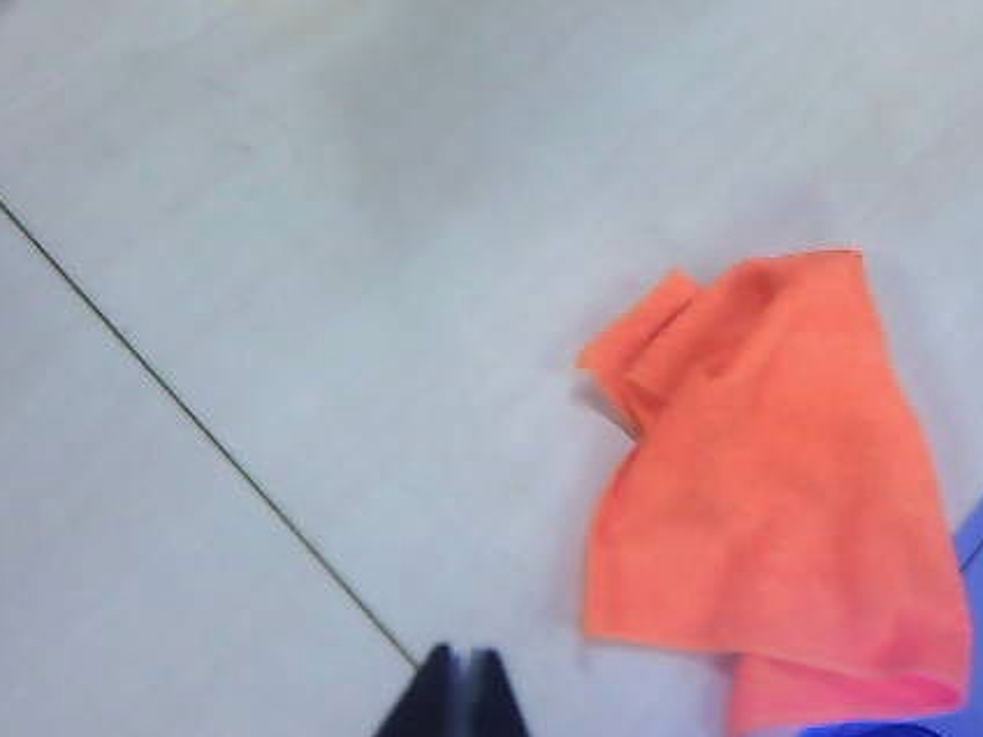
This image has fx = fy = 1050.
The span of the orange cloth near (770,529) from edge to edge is 14 centimetres.
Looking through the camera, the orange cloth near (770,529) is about 44 centimetres away.
